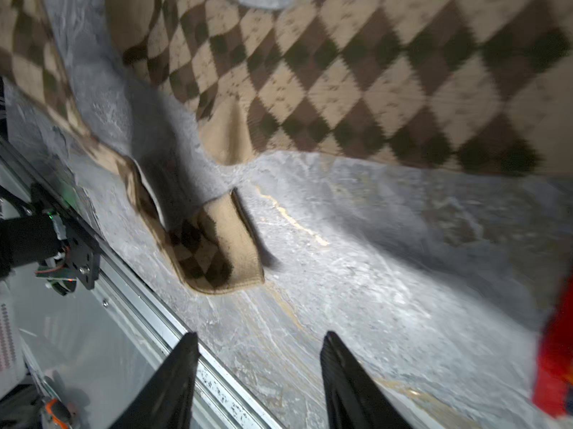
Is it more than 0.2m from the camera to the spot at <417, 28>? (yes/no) No
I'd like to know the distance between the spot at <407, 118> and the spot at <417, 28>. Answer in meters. My estimate is 0.036m.
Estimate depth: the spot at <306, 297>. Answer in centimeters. Roughly 16.8cm.
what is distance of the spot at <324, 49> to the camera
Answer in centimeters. It's about 13.2cm away.
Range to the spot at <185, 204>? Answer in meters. It's 0.208m away.
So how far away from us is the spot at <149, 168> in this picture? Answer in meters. Maybe 0.222m.
